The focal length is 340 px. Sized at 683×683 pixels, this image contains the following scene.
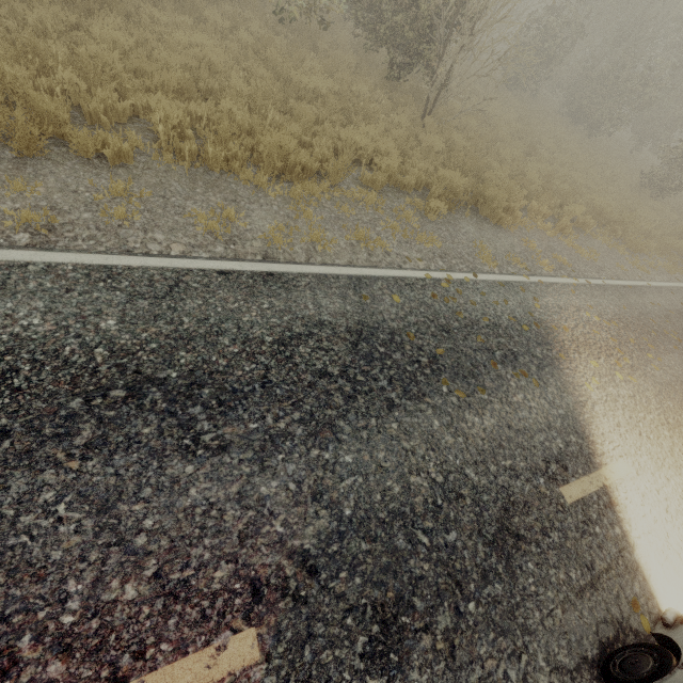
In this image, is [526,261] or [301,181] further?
[526,261]

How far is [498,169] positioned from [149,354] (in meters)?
11.4

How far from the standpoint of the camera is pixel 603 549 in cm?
365

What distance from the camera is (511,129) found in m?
15.0

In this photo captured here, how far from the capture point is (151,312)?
3.43 metres

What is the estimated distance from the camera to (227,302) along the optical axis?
3.86m

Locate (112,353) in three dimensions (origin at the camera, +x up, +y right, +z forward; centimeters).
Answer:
(-11, -203, 303)

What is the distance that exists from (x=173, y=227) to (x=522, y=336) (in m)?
5.48

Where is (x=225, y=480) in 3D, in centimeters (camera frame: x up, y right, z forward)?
(-111, -92, 272)

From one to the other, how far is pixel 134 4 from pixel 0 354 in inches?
388

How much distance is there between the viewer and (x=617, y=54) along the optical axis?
68.6 feet

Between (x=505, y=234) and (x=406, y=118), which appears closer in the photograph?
(x=505, y=234)

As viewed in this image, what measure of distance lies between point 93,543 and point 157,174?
4.83 m

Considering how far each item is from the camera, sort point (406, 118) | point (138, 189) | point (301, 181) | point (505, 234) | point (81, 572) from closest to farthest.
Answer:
1. point (81, 572)
2. point (138, 189)
3. point (301, 181)
4. point (505, 234)
5. point (406, 118)

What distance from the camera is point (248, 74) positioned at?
339 inches

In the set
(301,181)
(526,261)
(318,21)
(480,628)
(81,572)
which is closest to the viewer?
(81,572)

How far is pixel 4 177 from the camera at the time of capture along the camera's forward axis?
400cm

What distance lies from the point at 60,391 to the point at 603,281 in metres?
10.7

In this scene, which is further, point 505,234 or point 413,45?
point 413,45

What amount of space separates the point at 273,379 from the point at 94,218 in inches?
120

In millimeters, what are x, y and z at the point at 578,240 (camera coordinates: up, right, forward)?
(3029, 7132, 10258)

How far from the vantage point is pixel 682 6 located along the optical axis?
753 inches

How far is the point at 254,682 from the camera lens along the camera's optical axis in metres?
2.11
